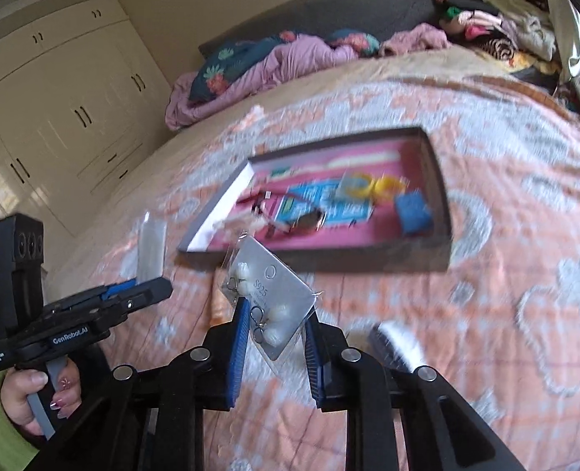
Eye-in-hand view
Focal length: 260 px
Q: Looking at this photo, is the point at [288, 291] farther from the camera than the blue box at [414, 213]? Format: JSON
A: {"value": false}
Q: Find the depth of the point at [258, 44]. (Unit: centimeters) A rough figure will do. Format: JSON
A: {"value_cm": 132}
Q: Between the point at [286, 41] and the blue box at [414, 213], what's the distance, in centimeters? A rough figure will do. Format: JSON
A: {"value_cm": 180}
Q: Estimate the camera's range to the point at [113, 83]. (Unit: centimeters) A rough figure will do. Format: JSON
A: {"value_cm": 177}
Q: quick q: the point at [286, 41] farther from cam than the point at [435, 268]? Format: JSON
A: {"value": true}
